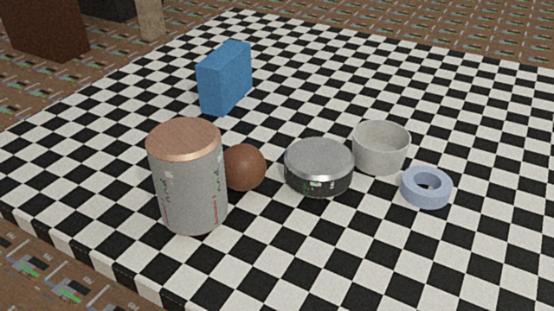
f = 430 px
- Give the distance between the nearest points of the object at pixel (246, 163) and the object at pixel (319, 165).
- 0.9 inches.
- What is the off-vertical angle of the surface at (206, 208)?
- 0°.
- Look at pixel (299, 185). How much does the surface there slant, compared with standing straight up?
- 0°.
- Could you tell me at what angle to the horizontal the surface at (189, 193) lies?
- 90°.
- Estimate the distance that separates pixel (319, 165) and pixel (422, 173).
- 5.0 inches.
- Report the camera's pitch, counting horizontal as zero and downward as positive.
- 38°.
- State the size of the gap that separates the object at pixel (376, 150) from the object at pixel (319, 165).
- 0.4 inches.
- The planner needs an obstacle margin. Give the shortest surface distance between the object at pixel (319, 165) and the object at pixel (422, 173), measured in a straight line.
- 2.3 inches.
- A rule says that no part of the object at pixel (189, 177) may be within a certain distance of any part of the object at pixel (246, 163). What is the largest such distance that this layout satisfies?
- 0.2 inches.
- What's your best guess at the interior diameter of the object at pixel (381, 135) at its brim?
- 2.7 inches.
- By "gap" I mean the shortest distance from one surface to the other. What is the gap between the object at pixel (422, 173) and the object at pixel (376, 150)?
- 0.6 inches.
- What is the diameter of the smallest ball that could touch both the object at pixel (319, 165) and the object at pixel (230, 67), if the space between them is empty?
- 5.8 inches.
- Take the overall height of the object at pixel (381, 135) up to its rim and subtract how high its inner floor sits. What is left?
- 1.3 inches.
